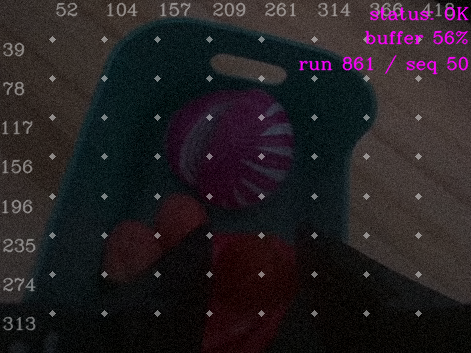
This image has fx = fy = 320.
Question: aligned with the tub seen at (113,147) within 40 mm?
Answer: Nope

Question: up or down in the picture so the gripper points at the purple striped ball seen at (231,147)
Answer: up

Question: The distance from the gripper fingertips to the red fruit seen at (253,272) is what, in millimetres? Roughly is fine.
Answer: 17

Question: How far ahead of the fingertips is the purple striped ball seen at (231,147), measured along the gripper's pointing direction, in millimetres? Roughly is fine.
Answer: 28

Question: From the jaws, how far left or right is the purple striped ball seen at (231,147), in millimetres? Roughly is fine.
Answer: left 9

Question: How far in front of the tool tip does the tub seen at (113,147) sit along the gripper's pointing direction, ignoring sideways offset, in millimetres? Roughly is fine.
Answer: 33

